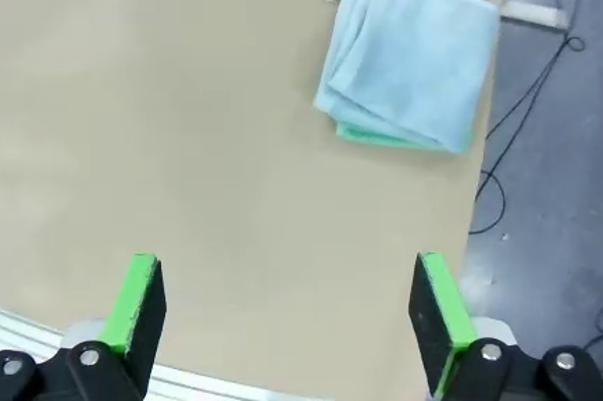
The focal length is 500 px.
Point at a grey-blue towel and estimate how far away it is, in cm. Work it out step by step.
Pixel: (414, 53)
Endpoints: (330, 44), (483, 84)
Apparent size = √((483 − 330)² + (84 − 44)²) = 158 px
Actual size ≈ 18.9 cm
Distance = focal length × actual size / apparent size = 500 × 18.9 / 158 = 59.8 cm
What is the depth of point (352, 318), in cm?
59.9
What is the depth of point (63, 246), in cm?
65.0
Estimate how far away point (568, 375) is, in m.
0.082
